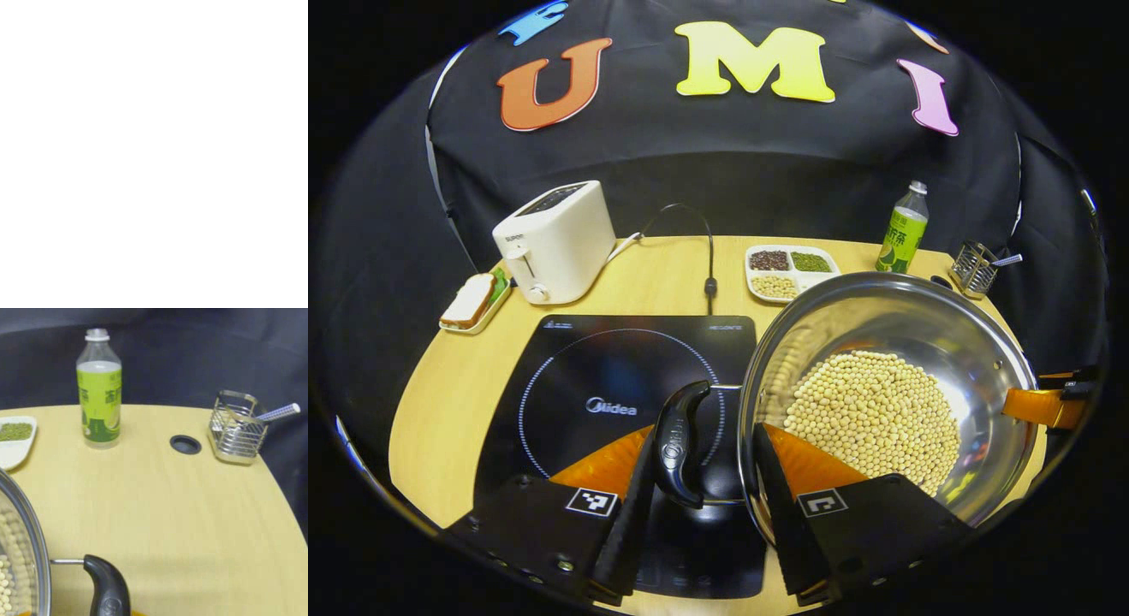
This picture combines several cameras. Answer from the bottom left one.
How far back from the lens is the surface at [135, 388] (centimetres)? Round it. Approximately 67 centimetres.
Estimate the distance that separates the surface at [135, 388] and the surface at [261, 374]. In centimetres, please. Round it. Approximately 36 centimetres.
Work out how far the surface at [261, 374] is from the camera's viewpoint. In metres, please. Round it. Approximately 0.67 metres.
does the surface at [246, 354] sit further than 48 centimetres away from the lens Yes.
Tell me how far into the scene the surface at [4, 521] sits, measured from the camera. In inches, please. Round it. Approximately 6 inches.
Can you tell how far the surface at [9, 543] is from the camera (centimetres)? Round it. Approximately 16 centimetres.
